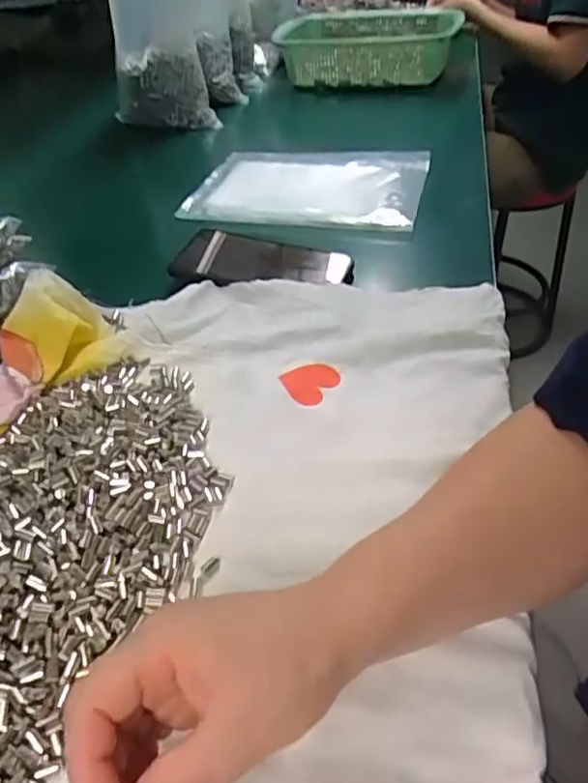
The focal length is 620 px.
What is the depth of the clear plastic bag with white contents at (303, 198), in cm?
72.2
